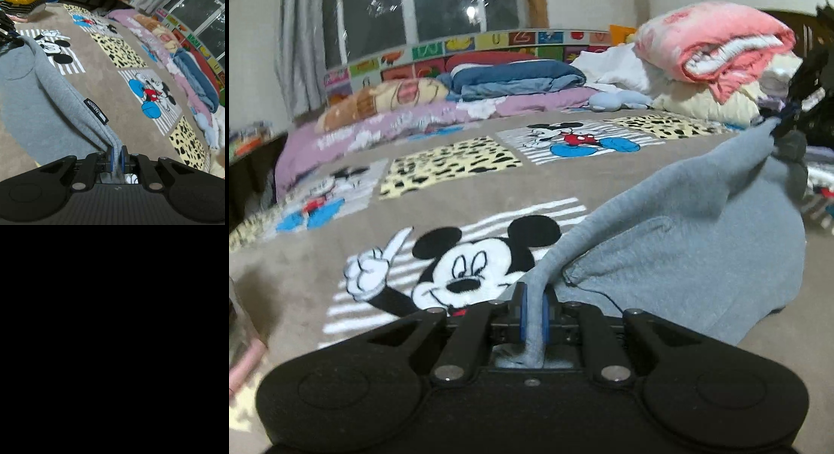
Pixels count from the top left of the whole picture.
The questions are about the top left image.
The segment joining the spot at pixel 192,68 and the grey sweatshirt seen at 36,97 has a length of 102.0 cm.
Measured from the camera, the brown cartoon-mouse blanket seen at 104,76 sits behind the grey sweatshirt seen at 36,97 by 20.3 cm.
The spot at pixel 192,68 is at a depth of 82.7 cm.
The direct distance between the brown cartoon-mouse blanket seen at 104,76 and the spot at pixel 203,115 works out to 68.4 cm.
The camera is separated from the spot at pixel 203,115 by 69.7 cm.
